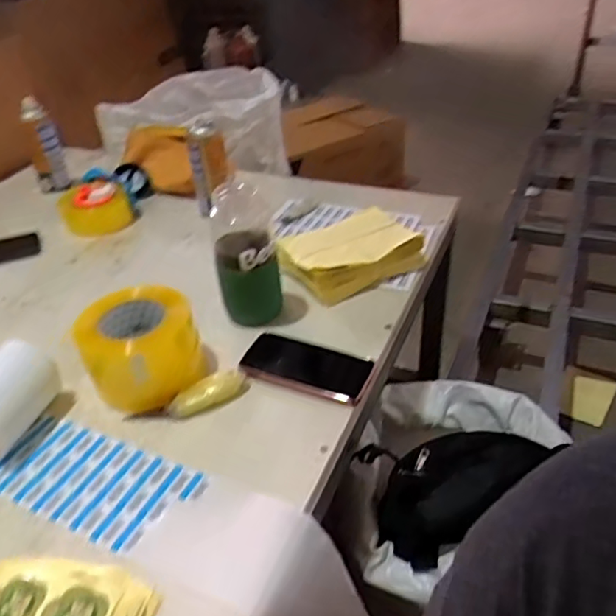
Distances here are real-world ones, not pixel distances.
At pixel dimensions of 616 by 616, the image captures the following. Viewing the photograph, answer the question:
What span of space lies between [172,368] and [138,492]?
0.491ft

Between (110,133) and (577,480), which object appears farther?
(110,133)

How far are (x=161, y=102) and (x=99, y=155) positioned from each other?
7.75 inches

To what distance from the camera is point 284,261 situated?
2.918 feet

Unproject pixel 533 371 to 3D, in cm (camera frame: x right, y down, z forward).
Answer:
(58.3, 16.3, 149.2)

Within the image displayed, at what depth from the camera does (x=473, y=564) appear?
0.820 ft

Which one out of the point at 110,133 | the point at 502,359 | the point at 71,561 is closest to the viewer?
the point at 71,561

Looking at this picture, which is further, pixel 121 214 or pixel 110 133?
pixel 110 133

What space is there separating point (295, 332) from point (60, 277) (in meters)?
0.433

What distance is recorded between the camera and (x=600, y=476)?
220 millimetres

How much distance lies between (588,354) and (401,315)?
82.7 cm

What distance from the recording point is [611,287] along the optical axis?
1.617 m

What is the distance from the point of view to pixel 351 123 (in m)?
2.090

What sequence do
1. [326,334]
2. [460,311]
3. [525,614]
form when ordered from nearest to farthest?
[525,614] < [326,334] < [460,311]

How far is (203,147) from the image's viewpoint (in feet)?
3.220

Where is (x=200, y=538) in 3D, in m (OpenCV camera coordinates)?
(-0.104, 0.222, 0.556)

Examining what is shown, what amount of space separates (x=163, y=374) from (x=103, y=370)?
67 mm

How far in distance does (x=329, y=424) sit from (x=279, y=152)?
747 mm

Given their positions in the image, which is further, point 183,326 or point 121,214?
point 121,214

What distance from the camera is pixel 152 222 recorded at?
1091mm

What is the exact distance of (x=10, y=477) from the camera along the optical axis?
2.033 ft

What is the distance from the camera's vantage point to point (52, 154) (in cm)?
116.4

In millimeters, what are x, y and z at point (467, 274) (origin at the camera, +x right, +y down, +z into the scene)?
(494, -104, 1783)
